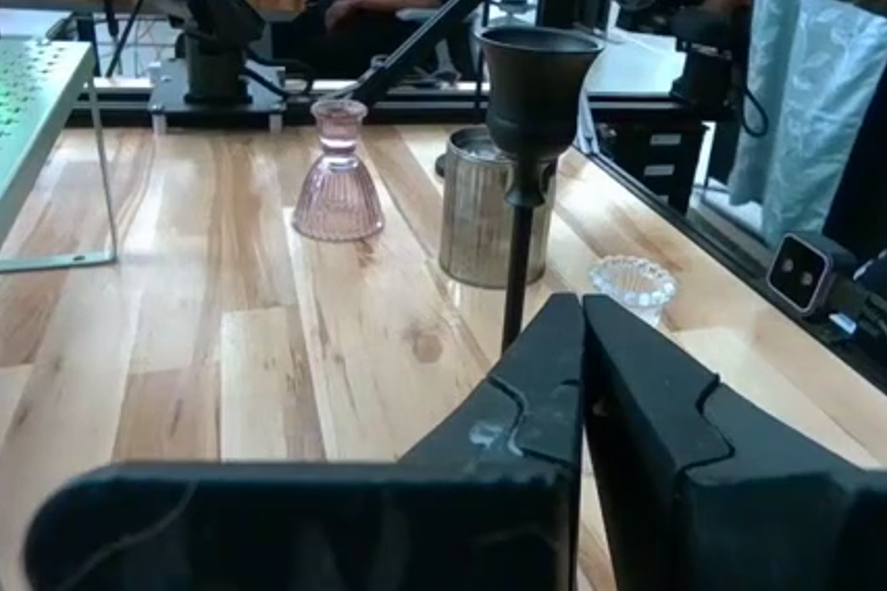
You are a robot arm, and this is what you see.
Exercise: find the lateral displacement from the fingertips to the metal tin near (479, 171).
a) 1.6 in right
b) 1.6 in left
b

Would moving the gripper 30 in in its pointing direction leave it still before the metal tin near (479, 171)?
a) Yes
b) No
b

